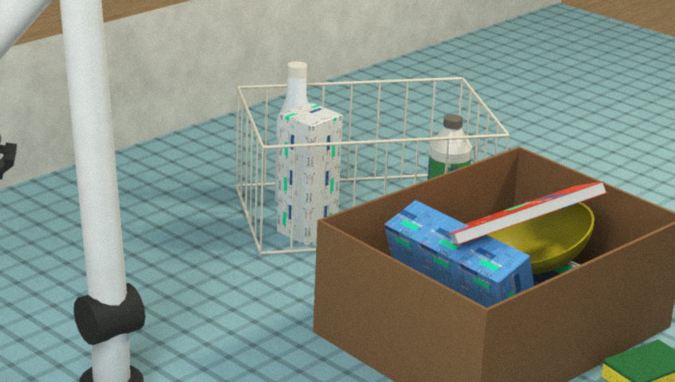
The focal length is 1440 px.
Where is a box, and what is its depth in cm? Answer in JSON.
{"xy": [308, 169], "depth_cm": 213.5}
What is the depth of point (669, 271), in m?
1.957
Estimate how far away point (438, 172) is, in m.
2.270
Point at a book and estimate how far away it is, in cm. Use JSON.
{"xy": [527, 212], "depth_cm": 185.7}
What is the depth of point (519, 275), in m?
1.828
